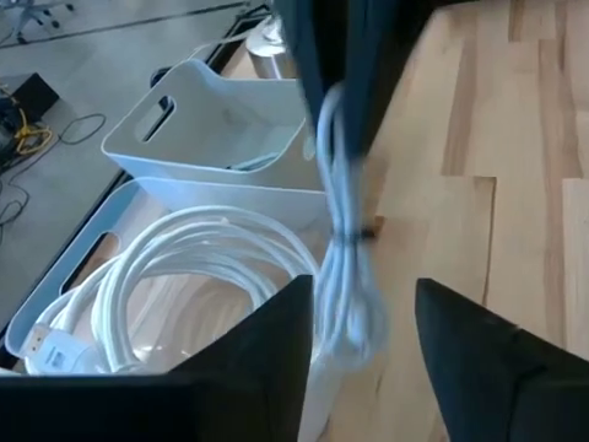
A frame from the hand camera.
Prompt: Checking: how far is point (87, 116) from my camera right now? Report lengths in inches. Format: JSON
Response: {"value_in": 108.4}

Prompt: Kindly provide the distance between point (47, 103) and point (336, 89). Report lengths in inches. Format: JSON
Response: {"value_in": 138.3}

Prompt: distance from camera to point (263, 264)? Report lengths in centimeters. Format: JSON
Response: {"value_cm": 31.9}

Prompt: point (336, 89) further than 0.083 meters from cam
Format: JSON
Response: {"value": true}

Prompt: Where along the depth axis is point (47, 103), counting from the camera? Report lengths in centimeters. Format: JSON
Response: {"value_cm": 304.1}

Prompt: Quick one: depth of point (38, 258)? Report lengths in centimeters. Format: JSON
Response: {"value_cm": 196.3}

